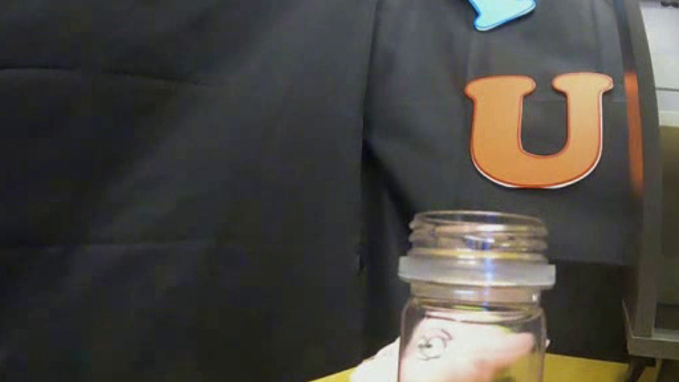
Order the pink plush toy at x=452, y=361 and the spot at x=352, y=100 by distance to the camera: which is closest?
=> pink plush toy at x=452, y=361
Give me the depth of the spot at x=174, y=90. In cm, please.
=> 78
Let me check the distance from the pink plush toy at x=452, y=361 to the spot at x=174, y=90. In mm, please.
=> 832
